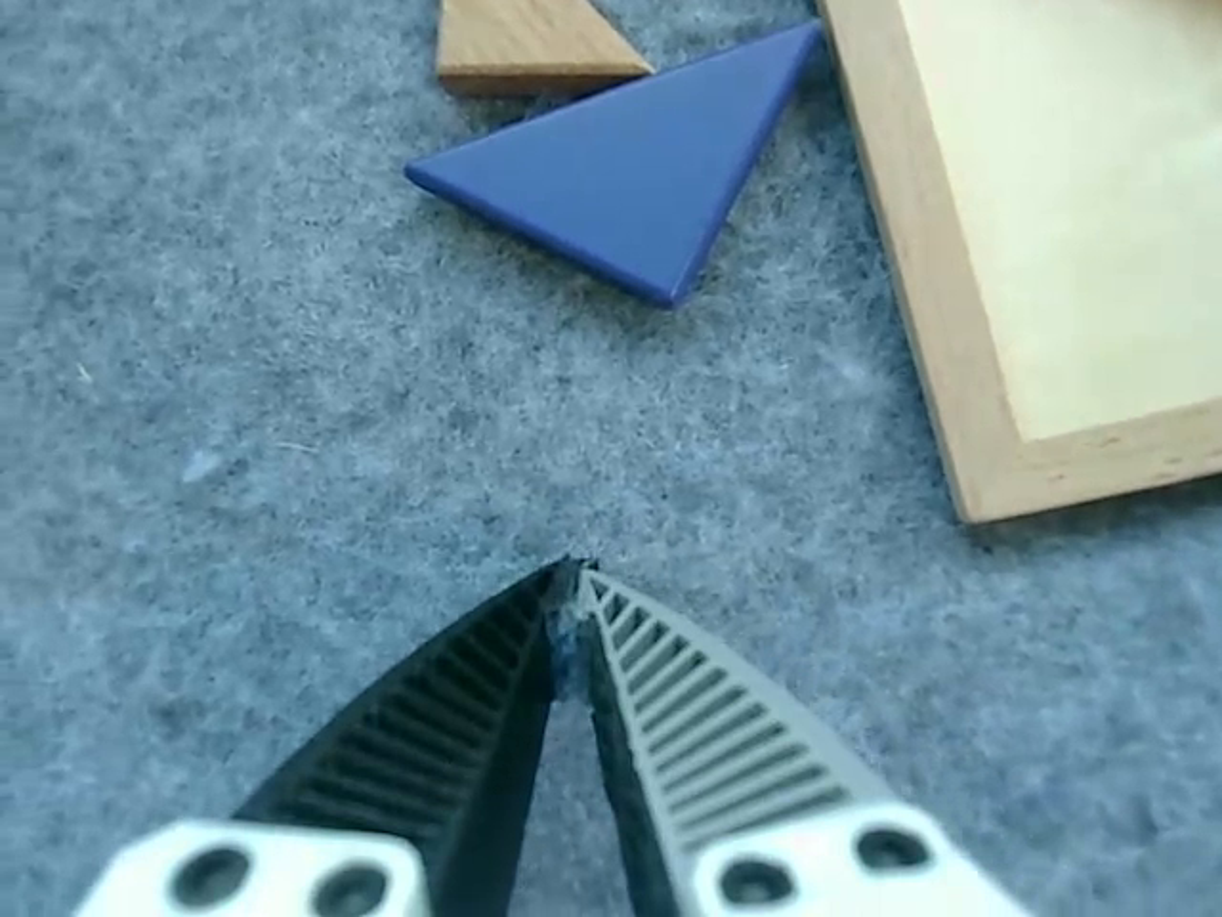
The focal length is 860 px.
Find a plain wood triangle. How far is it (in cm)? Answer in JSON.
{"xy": [524, 42], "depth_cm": 13.1}
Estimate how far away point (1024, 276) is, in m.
0.13
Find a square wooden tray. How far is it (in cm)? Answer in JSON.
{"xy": [923, 247], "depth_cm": 12.4}
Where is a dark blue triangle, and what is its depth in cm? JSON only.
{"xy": [629, 170], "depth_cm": 12.7}
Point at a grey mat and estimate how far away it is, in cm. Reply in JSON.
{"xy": [247, 384], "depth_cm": 14.1}
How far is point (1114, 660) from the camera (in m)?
0.12
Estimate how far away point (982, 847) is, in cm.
12.5
